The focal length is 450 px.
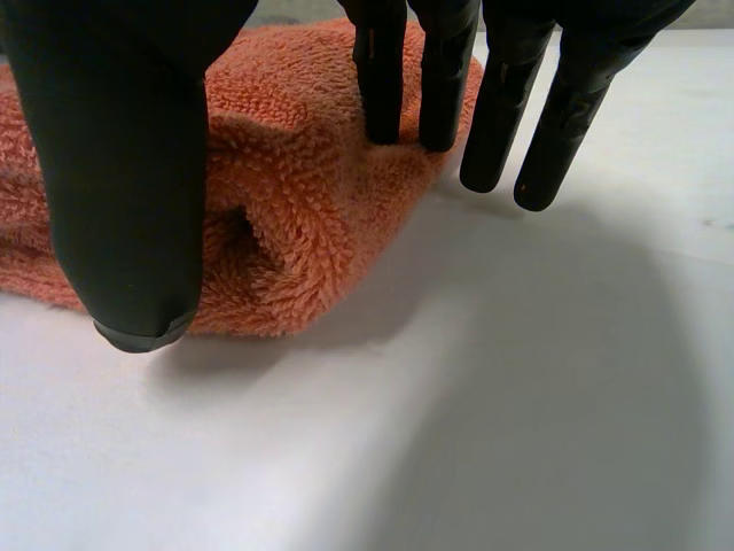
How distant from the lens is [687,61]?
34.3cm
